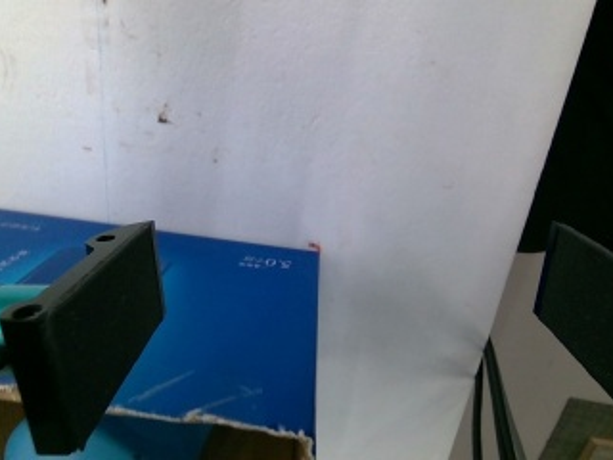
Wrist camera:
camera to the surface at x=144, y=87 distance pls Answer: Somewhere near 27.0 cm.
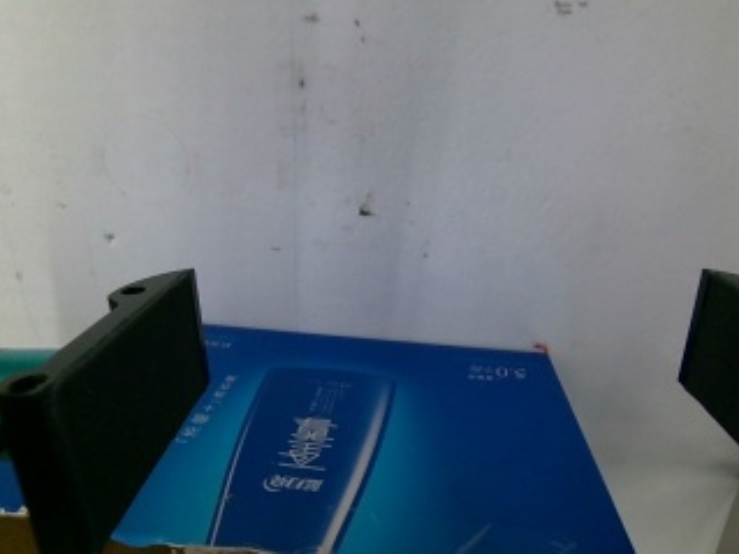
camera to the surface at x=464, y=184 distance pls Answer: Somewhere near 27.6 cm.
